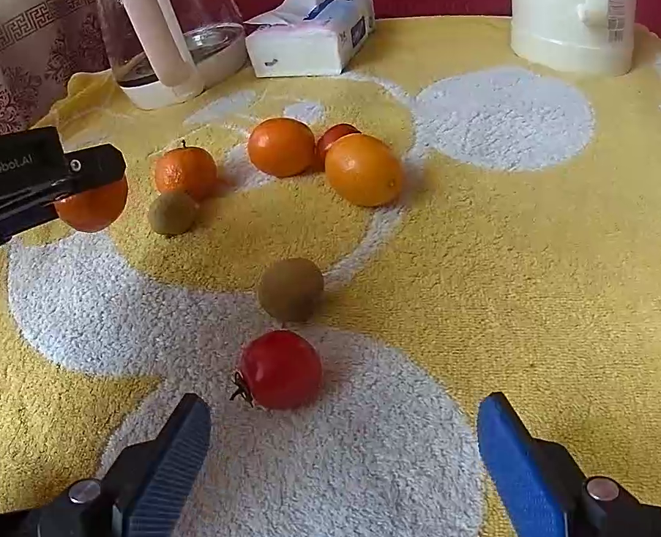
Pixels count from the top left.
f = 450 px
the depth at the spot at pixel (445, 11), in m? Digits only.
0.688
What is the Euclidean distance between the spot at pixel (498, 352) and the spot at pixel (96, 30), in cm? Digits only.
106.8
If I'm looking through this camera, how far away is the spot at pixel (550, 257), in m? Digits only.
0.193
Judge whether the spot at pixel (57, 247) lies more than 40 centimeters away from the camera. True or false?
false
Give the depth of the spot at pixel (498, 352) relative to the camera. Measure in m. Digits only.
0.166
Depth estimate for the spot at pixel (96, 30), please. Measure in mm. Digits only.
829
